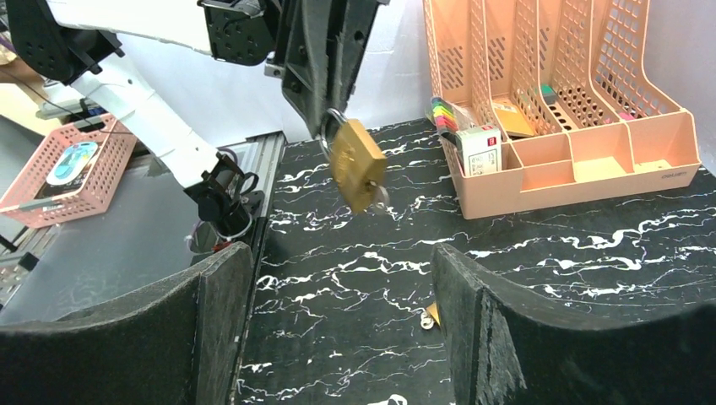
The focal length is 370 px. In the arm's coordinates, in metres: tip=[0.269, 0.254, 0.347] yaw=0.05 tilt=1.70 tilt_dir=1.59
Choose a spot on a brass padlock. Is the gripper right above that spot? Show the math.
Brass padlock: at (359, 160)
Spot straight below the gripper: below the image
Gap right in the image ≈ 0.006 m
Gap up in the image ≈ 0.081 m
Image right, in the arm's axes = (cos(yaw), sin(yaw)) = (cos(0.05), sin(0.05)) = (0.999, 0.050)
Image up, in the arm's axes = (-sin(yaw), cos(yaw)) = (-0.050, 0.999)
Move = gap right × image right + gap up × image up = 0.006 × (0.999, 0.050) + 0.081 × (-0.050, 0.999) = (0.002, 0.081) m
New position = tip + move = (0.269, 0.254) + (0.002, 0.081) = (0.271, 0.335) m
Length of the move = √(0.002² + 0.081²) = 0.081 m
Lined up (within 0.02 m)? 0.081 ≥ 0.02, so no
